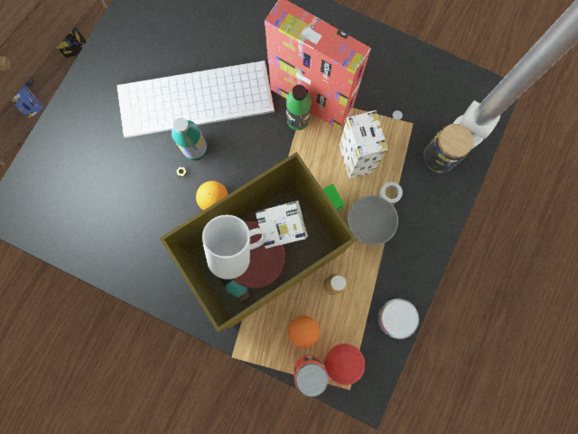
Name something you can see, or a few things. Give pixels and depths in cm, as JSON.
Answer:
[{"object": "mug", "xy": [229, 242], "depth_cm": 95.3}, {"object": "box", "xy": [282, 224], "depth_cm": 91.5}, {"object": "bottle", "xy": [298, 108], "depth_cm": 104.2}]

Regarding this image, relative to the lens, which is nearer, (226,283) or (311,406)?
(226,283)

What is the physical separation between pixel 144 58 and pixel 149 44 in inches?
1.49

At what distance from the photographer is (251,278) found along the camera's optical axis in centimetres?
104.7

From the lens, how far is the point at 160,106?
1157mm

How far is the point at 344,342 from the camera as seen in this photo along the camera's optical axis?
107.2cm

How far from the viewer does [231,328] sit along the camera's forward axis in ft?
3.546

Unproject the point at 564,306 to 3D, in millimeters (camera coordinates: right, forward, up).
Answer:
(1084, 1888, -350)

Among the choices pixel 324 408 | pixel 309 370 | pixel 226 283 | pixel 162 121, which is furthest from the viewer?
pixel 324 408

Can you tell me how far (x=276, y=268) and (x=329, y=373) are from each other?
0.795 feet

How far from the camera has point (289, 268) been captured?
1.099m

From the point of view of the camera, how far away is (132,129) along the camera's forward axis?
1.147 metres

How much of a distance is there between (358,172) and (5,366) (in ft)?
5.211

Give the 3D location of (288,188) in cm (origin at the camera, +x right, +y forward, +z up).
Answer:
(-0.1, 113.2, 6.6)

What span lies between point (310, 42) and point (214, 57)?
0.390 m

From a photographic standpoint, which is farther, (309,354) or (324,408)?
(324,408)

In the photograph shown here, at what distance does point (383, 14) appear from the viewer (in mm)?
2118

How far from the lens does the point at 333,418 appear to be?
1820 millimetres
